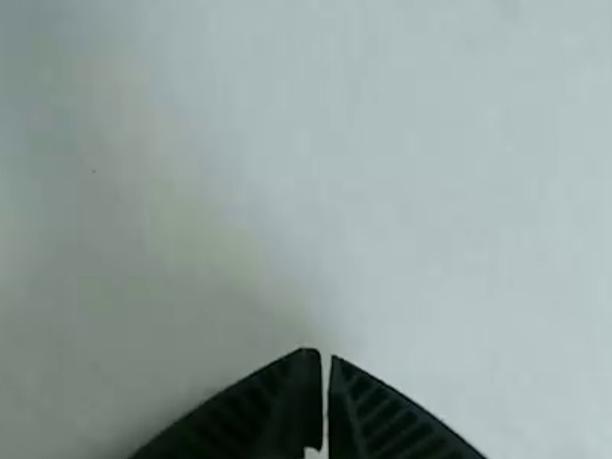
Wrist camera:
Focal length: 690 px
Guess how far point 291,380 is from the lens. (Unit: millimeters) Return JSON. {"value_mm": 117}
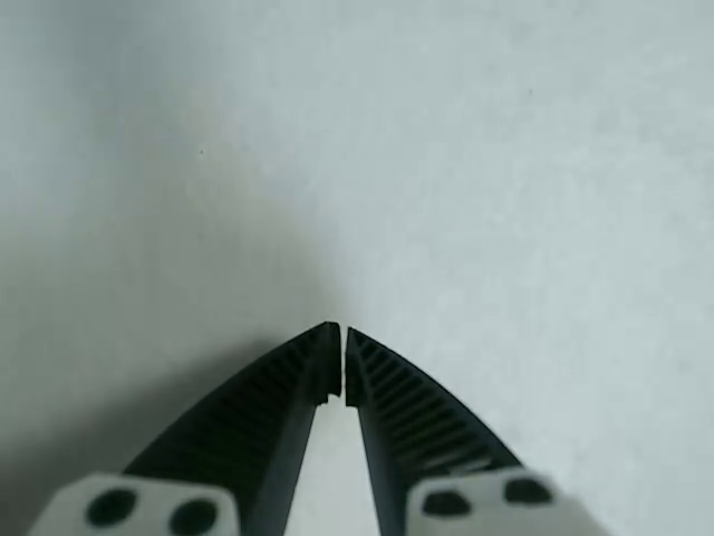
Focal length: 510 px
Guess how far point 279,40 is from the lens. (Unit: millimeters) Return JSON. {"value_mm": 149}
